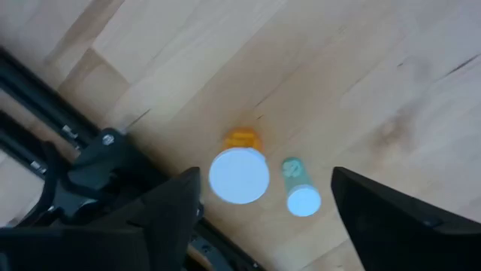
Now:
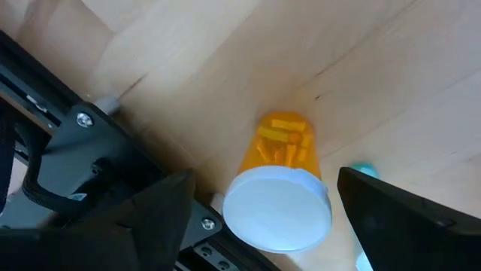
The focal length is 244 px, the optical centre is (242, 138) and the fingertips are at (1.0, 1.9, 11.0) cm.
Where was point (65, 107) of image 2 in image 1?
[91, 134]
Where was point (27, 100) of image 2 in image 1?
[63, 130]
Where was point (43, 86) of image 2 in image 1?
[77, 120]
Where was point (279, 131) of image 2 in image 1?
[239, 139]
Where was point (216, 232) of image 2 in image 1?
[200, 218]
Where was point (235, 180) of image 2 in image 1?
[214, 159]
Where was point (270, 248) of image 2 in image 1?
[238, 201]
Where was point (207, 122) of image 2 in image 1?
[190, 139]
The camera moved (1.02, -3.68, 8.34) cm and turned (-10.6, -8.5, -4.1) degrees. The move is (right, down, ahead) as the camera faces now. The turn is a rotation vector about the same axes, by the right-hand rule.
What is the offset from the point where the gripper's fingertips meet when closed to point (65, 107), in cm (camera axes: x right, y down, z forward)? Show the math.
Match in image 1: (91, 134)
Lens distortion: small
Corrected for the turn = (91, 134) rotated by (10.6, 8.5, 4.1) degrees = (137, 81)
Disparity in x = 137 − 65 = 72 px
Pixels from centre = 137 − 242 = -105 px
Depth = (focal length × move right − pixels from centre × move ahead) / disparity = (244 × 1.02 − (-105) × 8.34) / 72 = (248.88 − (-875.7)) / 72 = 1124.58 / 72 = 15.6 cm
Right of the camera ≈ -11.5 cm
Down from the camera ≈ -2.0 cm
Offset = (right, down, depth) − fingertips = (-11.5, -2.0, 15.6) − (1.0, 1.9, 11.0) = (-12.5, -3.9, 4.6) cm
Between the fingers? no
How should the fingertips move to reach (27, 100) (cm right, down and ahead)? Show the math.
Match in image 1: (63, 130)
Lens distortion: small
Corrected for the turn = (63, 130) rotated by (10.6, 8.5, 4.1) degrees = (112, 76)
Disparity in x = 112 − 27 = 85 px
Pixels from centre = 112 − 242 = -130 px
Depth = (focal length × move right − pixels from centre × move ahead) / disparity = (244 × 1.02 − (-130) × 8.34) / 85 = (248.88 − (-1084.2)) / 85 = 1333.08 / 85 = 15.7 cm
Right of the camera ≈ -14.1 cm
Down from the camera ≈ -2.5 cm
Offset = (right, down, depth) − fingertips = (-14.1, -2.5, 15.7) − (1.0, 1.9, 11.0) = (-15.1, -4.4, 4.7) cm
Between the fingers? no
